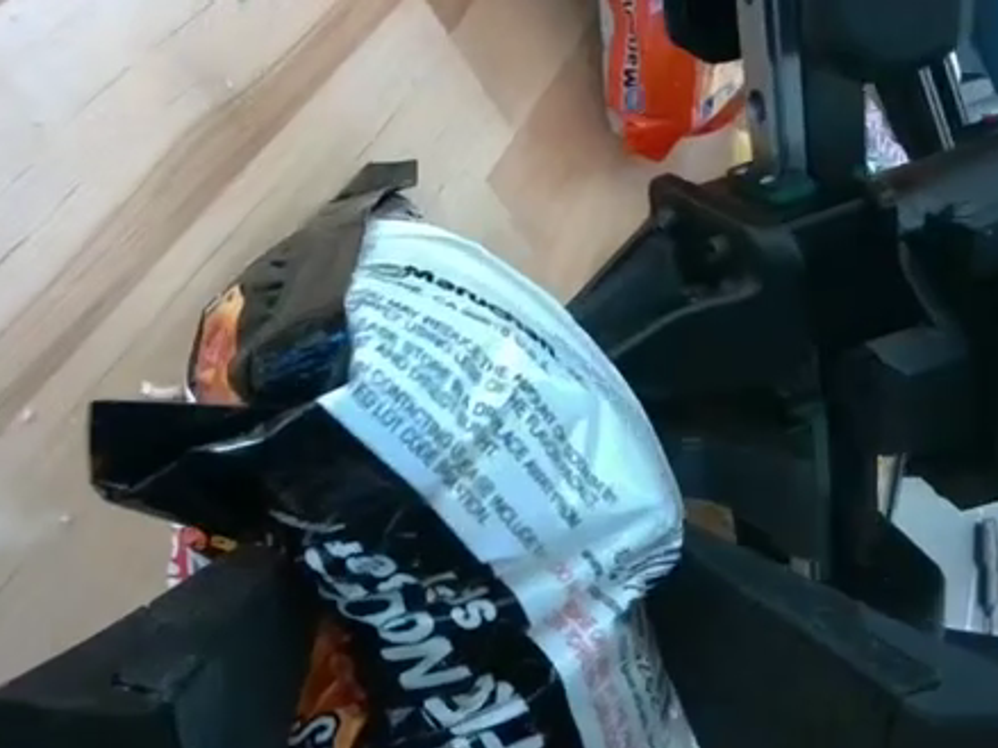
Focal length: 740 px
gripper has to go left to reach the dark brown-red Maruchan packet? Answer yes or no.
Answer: yes
